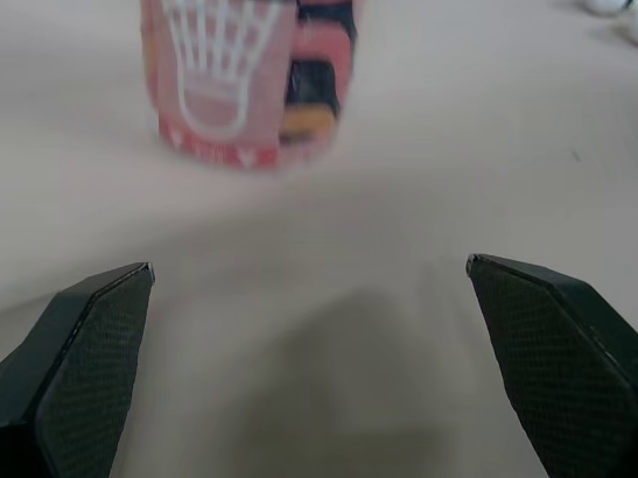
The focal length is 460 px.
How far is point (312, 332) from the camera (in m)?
0.105
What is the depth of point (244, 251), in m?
0.119
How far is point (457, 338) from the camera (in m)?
0.106
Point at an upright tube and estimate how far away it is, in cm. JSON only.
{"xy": [250, 62], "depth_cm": 12.3}
